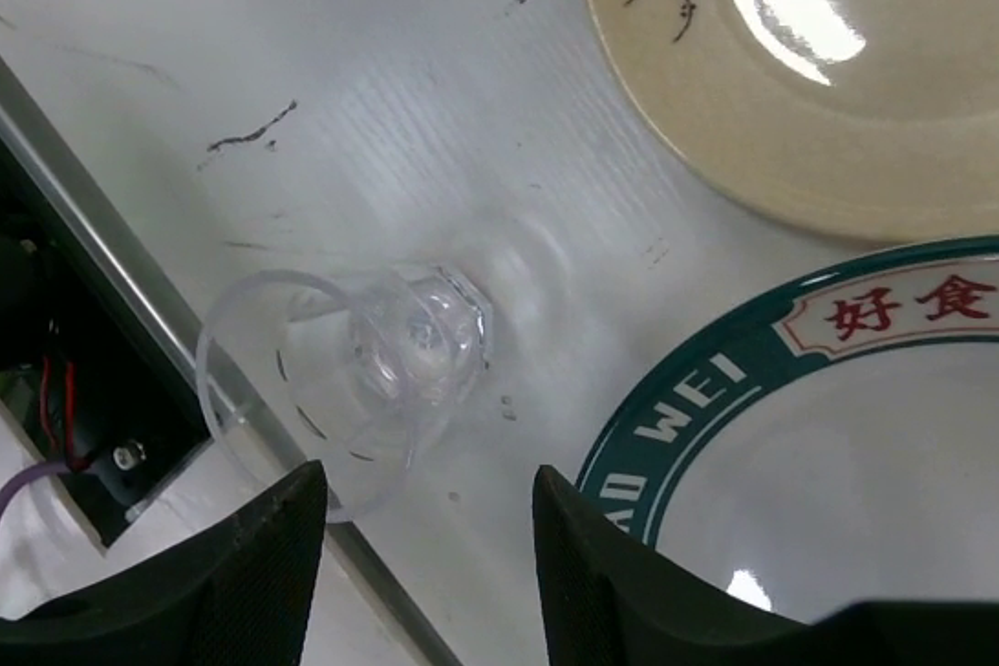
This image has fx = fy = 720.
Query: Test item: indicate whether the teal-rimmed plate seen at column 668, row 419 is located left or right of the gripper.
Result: right
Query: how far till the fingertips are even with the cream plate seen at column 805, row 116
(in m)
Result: 0.072
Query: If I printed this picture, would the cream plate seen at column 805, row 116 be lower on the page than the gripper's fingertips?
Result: no
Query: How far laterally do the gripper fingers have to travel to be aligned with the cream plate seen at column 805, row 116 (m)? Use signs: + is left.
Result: -0.086
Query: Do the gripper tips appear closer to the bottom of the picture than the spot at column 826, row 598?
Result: no
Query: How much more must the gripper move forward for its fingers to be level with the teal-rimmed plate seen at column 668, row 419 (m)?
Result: 0.034
